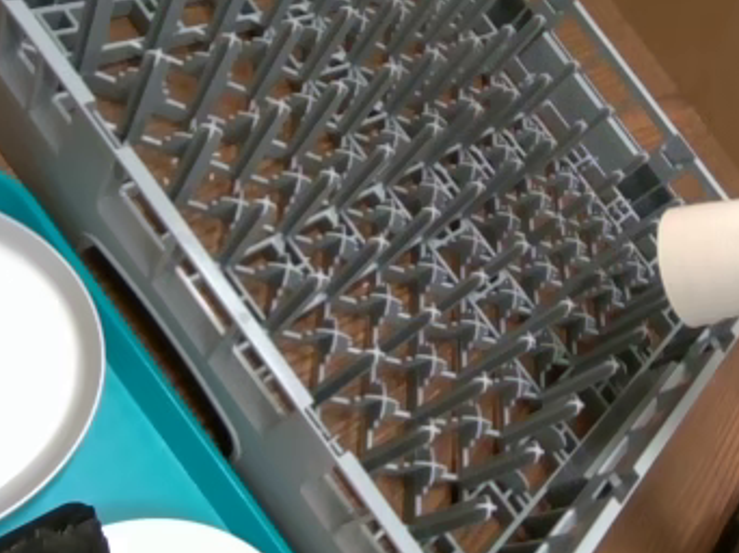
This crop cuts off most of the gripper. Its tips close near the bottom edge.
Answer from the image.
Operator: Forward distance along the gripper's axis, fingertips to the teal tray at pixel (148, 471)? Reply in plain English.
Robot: Counting only the direction the gripper points, the teal tray at pixel (148, 471) is ahead of the jaw tips by 23.2 centimetres.
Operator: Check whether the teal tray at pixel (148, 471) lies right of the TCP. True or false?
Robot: false
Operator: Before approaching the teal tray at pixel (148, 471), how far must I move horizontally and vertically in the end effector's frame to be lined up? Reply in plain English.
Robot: In the gripper's frame, pointing the fingers straight at the teal tray at pixel (148, 471) calls for a shift of 16.1 centimetres left and 18.6 centimetres down.
